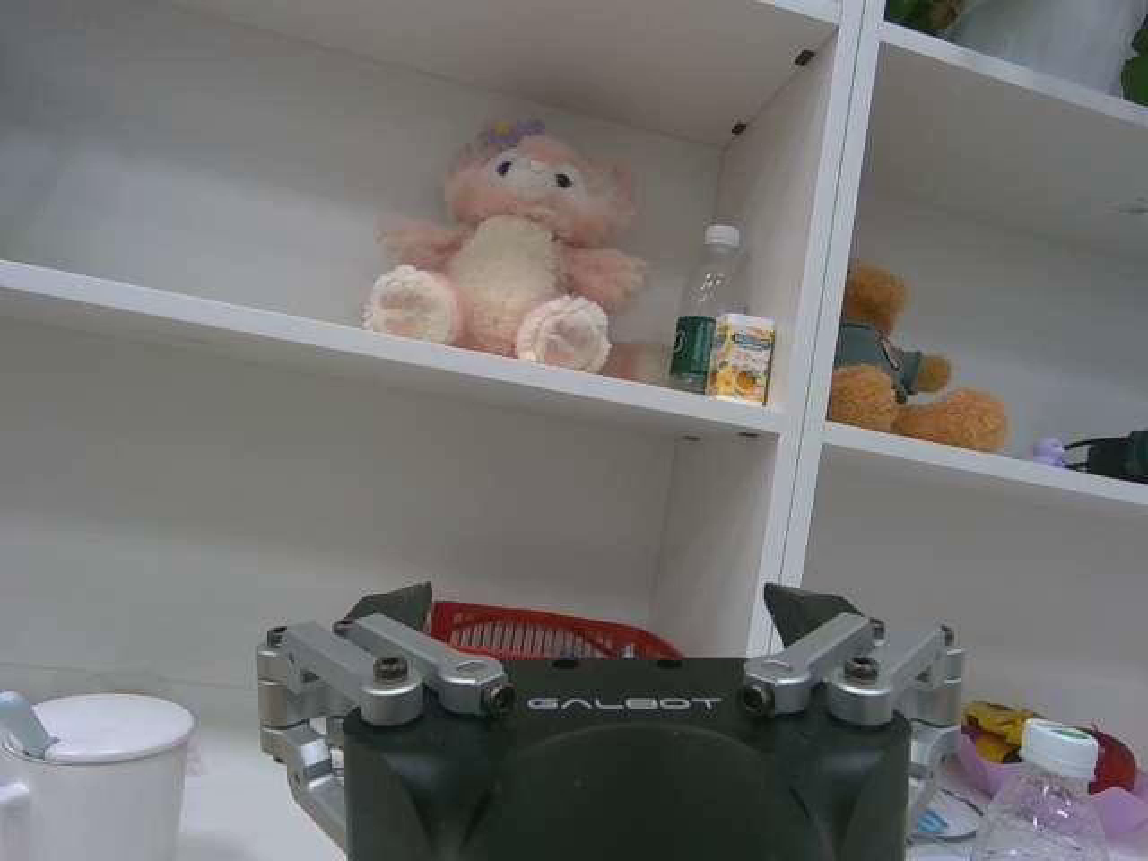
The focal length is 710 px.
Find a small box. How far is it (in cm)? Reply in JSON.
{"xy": [739, 354], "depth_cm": 59.0}
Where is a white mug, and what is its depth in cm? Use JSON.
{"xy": [101, 799], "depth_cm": 33.9}
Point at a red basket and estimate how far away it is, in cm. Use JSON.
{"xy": [499, 632], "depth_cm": 74.1}
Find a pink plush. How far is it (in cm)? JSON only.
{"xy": [521, 282], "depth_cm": 62.3}
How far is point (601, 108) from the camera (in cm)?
76.6
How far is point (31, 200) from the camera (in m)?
0.681
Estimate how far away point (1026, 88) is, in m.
0.615
